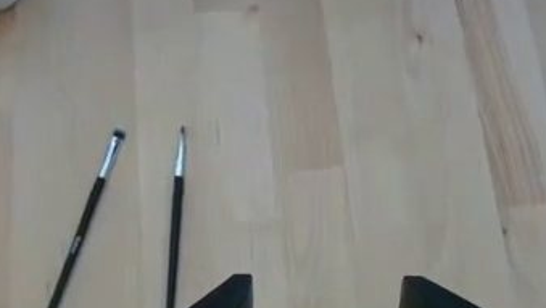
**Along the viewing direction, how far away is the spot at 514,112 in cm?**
35.1

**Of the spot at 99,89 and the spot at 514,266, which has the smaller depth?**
spot at 514,266

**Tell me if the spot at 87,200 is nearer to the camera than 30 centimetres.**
no

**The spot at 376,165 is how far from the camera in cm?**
34.8

